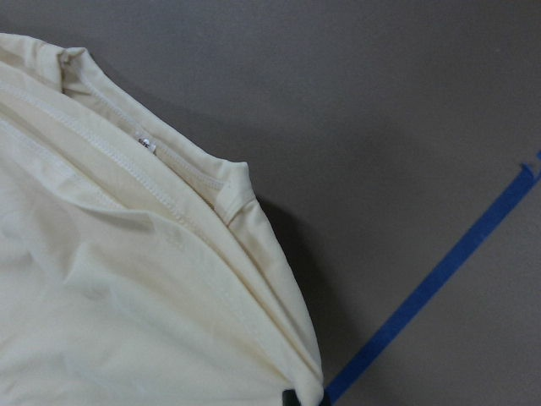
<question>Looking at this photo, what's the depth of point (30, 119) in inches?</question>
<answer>9.0in</answer>
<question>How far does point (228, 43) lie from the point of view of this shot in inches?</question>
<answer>9.3in</answer>
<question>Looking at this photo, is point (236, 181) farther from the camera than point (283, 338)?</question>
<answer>yep</answer>
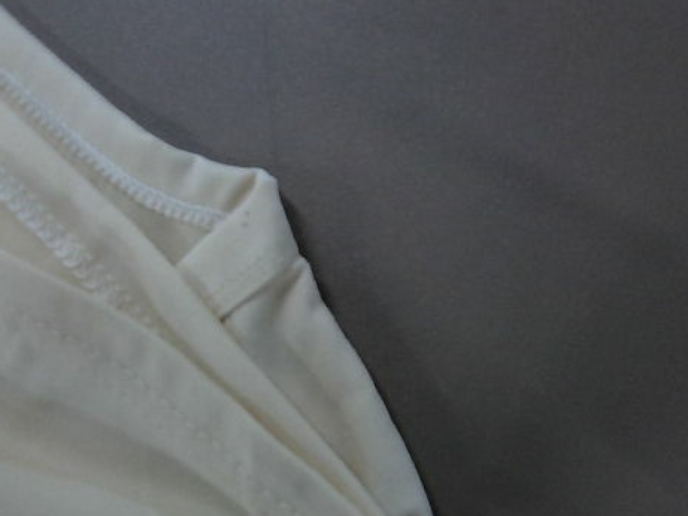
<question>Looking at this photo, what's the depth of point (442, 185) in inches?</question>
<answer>6.3in</answer>
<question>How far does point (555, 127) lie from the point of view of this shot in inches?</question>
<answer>6.2in</answer>
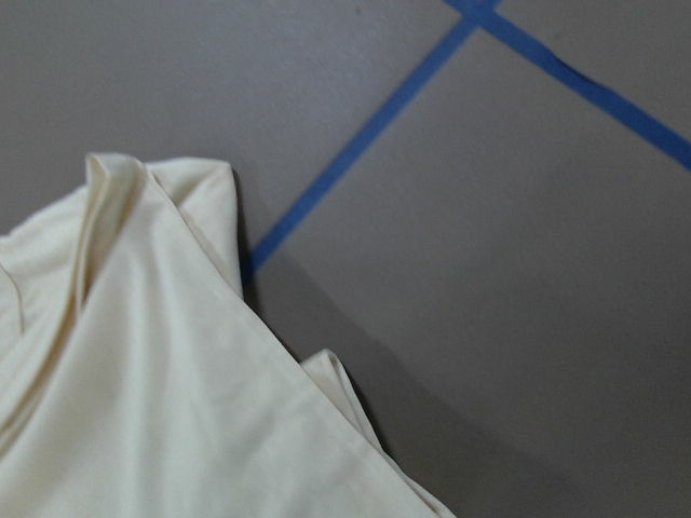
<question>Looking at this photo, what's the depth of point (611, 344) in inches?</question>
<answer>8.2in</answer>
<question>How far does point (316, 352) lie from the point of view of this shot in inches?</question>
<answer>9.5in</answer>
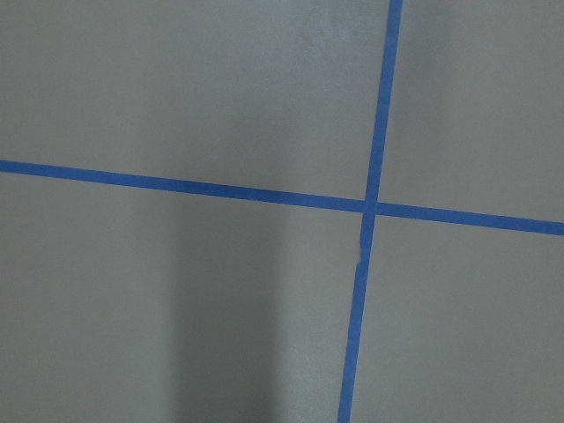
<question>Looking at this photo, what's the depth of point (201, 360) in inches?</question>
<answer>13.3in</answer>
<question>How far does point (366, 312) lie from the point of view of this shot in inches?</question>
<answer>12.9in</answer>
